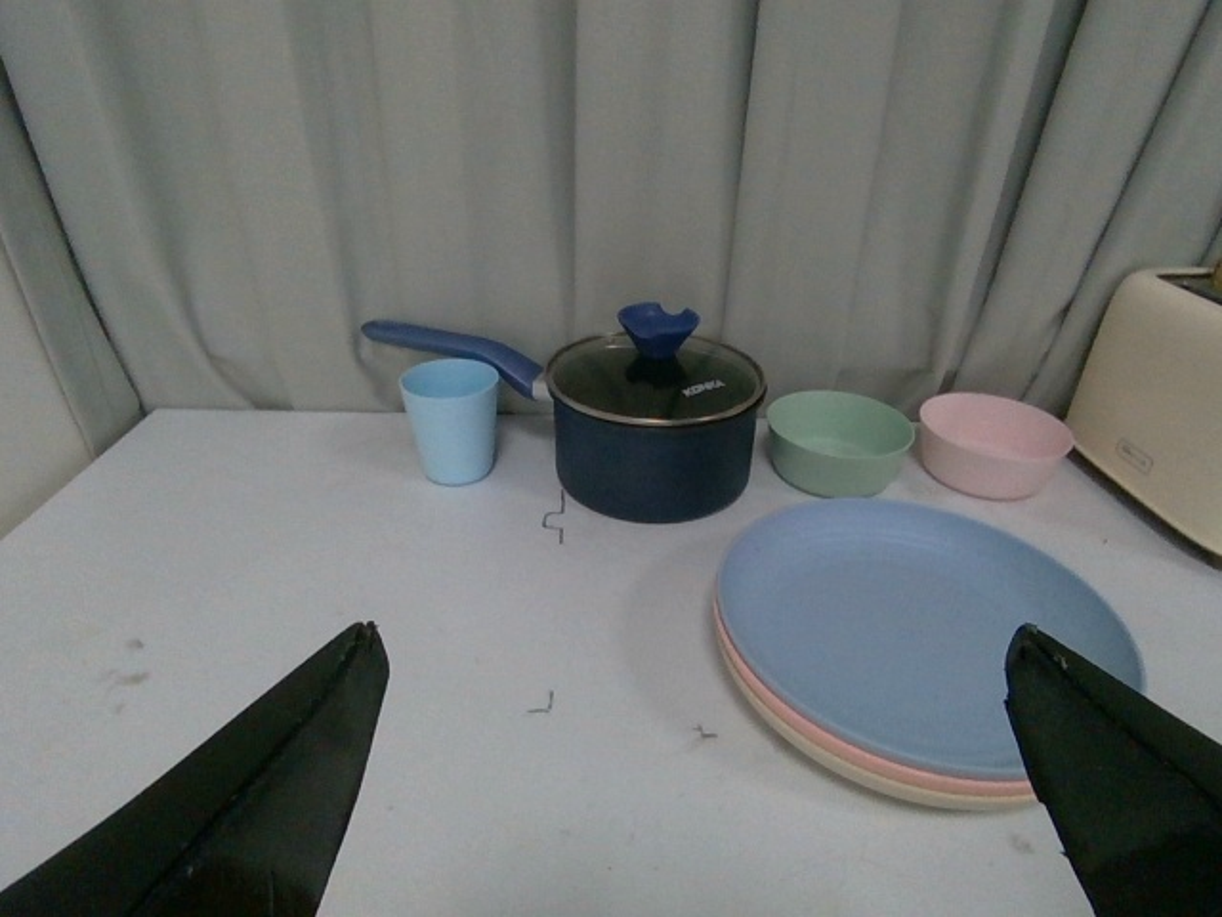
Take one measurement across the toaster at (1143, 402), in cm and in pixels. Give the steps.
Real span ≈ 18.4 cm
Opposite edges: (1143, 272), (1143, 505)
Apparent span = 505 - 272 = 233 px
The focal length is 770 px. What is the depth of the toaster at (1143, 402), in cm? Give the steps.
Depth = focal length * real span / apparent span = 770 * 18.4 / 233 = 60.8 cm
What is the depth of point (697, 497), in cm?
56.3
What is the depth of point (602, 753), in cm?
38.9
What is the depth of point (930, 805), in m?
0.347
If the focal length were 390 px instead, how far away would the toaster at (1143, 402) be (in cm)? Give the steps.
Depth = focal length * real span / apparent span = 390 * 18.4 / 233 = 30.8 cm
